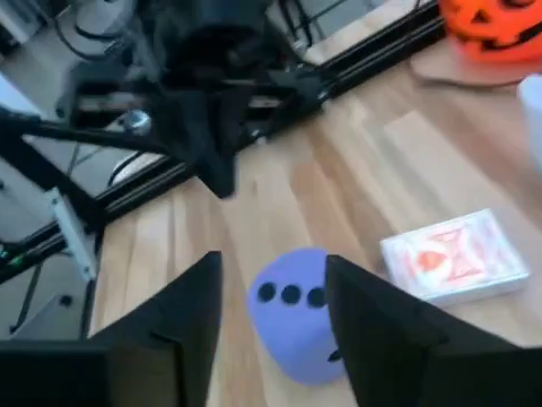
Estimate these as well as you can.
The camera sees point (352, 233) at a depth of 39.1 cm.
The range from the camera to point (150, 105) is 25.3 cm.
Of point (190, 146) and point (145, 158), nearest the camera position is point (190, 146).
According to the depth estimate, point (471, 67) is 46.1 cm from the camera.
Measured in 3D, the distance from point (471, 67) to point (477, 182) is 17.7 cm.
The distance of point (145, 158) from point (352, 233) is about 45.2 cm.
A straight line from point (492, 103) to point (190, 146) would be 34.2 cm long.
